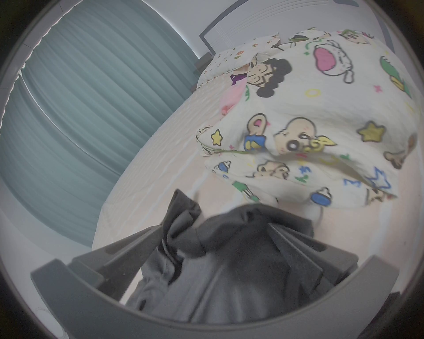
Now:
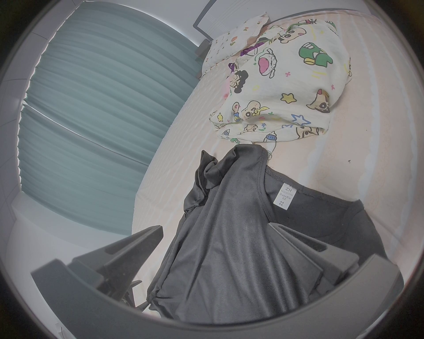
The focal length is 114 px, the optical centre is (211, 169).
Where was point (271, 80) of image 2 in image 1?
[348, 88]
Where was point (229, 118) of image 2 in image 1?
[235, 143]
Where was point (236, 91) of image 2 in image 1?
[261, 94]
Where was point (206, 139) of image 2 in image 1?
[187, 167]
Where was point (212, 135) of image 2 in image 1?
[197, 162]
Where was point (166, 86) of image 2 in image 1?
[157, 93]
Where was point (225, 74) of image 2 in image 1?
[224, 87]
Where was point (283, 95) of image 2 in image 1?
[369, 124]
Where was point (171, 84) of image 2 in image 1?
[162, 91]
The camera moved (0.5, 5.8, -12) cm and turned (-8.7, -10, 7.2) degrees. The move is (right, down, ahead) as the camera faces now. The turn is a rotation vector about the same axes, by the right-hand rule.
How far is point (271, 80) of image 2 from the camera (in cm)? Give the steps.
Match in image 1: (348, 88)
Lens distortion: too large to triangulate
Estimated depth ≈ 13.0 cm
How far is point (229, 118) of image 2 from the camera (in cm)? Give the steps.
Match in image 1: (235, 143)
Lens distortion: small
Corrected for the turn = (235, 143) rotated by (8.7, 10, -7.2) degrees = (254, 118)
Disparity in x = 254 - 229 = 25 px
Pixels from centre = 254 - 211 = 43 px
Depth = (focal length · move right - pixels from centre · move ahead) / disparity = (114 · 0.5 - 43 · (-12)) / 25 = (57 - (-516)) / 25 = 573 / 25 = 22.9 cm
